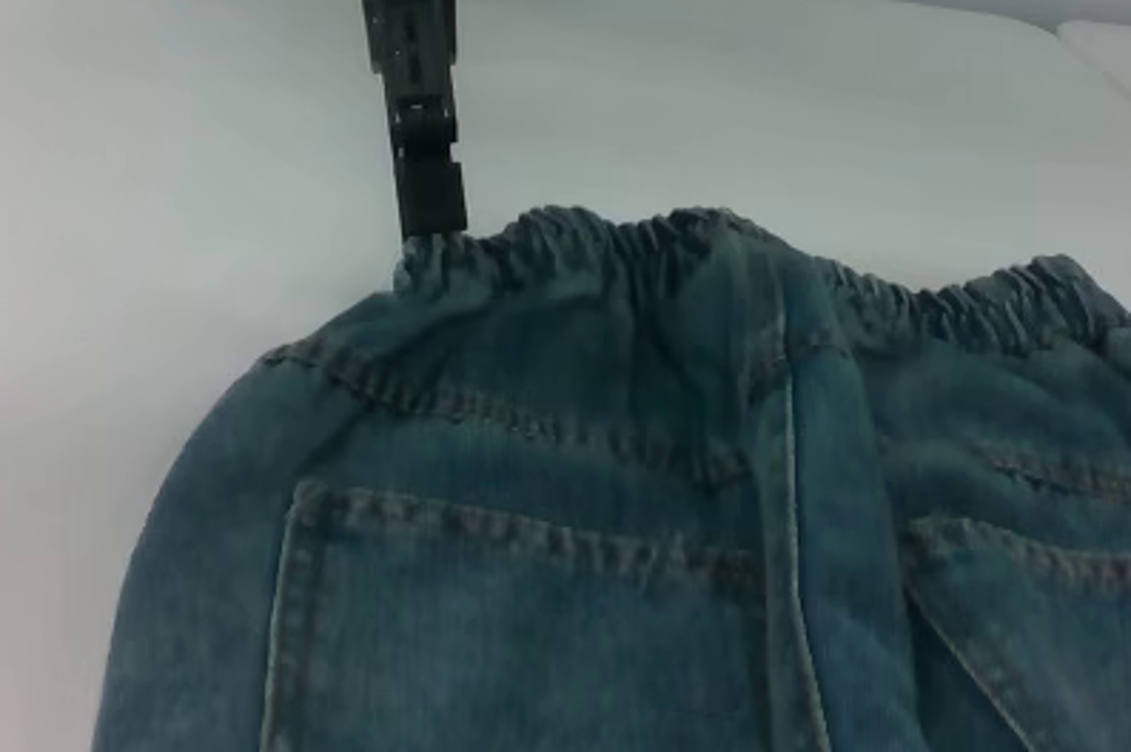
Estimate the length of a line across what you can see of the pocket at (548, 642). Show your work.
Real span ≈ 10.8 cm
Edges: (272, 642), (762, 642)
Apparent span = 762 − 272 = 490 px
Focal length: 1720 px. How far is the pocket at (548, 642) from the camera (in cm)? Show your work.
Depth = focal length × real span / apparent span = 1720 × 10.8 / 490 = 37.9 cm
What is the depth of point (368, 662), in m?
0.353
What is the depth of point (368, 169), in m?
0.591
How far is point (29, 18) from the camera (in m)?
0.661
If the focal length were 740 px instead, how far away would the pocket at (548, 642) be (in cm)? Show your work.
Depth = focal length × real span / apparent span = 740 × 10.8 / 490 = 16.3 cm
